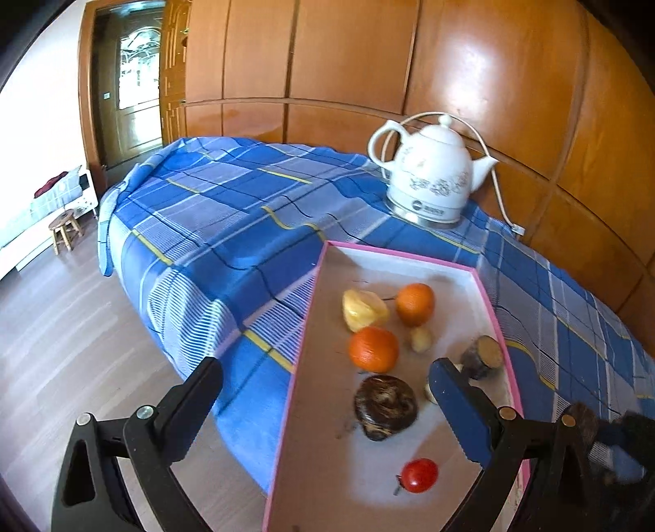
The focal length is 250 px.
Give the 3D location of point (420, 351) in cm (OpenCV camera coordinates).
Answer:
(8.3, 5.8, 20.4)

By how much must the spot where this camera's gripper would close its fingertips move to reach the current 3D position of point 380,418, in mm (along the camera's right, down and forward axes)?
(37, 53, 16)

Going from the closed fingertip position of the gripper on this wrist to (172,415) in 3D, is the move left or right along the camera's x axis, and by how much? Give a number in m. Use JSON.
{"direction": "left", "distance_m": 0.049}

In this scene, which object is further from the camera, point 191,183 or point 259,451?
point 191,183

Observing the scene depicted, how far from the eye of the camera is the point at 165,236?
31.3 cm

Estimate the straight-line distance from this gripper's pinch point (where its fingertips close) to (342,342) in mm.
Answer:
88

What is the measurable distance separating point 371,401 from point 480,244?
35.7cm

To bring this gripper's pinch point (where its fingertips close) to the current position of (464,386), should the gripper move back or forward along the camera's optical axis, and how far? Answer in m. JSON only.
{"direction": "back", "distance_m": 0.048}

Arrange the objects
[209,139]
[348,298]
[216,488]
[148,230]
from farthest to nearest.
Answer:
[209,139]
[216,488]
[148,230]
[348,298]

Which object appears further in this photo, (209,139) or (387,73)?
(209,139)

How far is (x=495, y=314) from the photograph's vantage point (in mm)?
249

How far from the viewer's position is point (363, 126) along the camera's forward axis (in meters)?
0.557

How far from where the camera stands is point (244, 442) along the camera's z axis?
161 millimetres

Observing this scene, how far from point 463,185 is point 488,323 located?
24.6cm

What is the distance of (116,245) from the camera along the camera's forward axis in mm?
341

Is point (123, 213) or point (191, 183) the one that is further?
point (191, 183)

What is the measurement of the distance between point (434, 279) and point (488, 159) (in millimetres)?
267

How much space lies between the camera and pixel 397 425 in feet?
0.477

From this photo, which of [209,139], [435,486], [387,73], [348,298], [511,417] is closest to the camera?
[511,417]

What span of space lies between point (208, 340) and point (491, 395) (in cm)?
26.4

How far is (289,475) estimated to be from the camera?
13.1cm

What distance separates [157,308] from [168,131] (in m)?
2.529

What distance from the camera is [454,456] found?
14.3cm

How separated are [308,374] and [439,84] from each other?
24.14 inches

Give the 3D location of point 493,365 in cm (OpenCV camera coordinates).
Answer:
(14.8, 7.0, 17.8)

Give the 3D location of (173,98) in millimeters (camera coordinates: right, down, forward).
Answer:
(-1358, -1663, 1462)

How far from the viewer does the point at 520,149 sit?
35.4 cm
